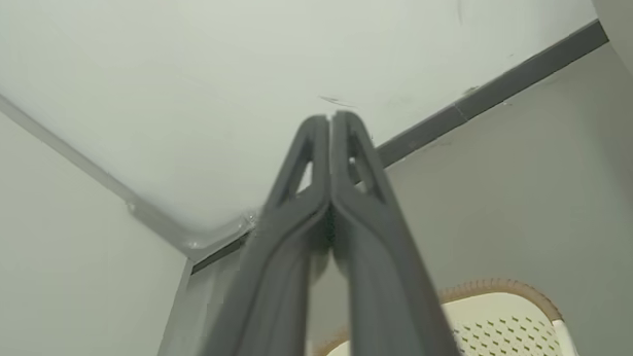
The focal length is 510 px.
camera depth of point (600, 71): 0.76 m
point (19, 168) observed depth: 0.93 m
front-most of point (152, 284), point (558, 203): point (558, 203)
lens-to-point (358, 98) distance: 0.91 m
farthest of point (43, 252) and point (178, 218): point (178, 218)
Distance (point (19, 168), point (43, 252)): 0.17 m
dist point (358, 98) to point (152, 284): 0.56 m
